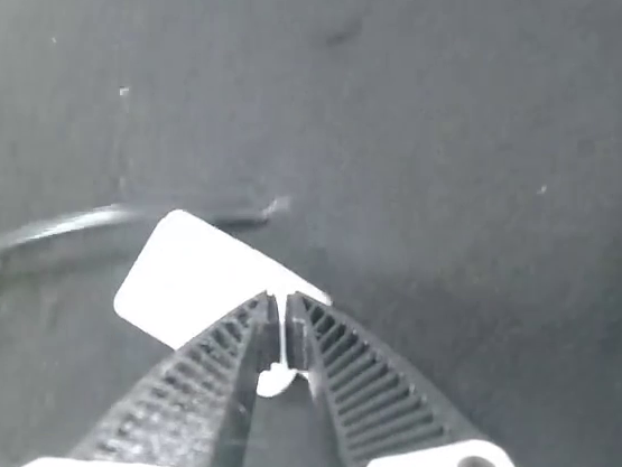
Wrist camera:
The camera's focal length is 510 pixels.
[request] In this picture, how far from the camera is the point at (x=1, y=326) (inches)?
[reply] The camera is 6.5 in from the point at (x=1, y=326).
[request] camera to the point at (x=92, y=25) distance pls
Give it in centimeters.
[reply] Depth: 18.7 cm.
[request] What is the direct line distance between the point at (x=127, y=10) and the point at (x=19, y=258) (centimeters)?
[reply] I get 9.4 cm.
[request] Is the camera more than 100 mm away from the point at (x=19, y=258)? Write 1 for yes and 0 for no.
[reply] 1
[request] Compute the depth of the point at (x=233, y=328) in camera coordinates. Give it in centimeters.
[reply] Depth: 11.4 cm.
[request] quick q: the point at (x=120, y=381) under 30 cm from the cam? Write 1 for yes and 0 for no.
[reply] 1
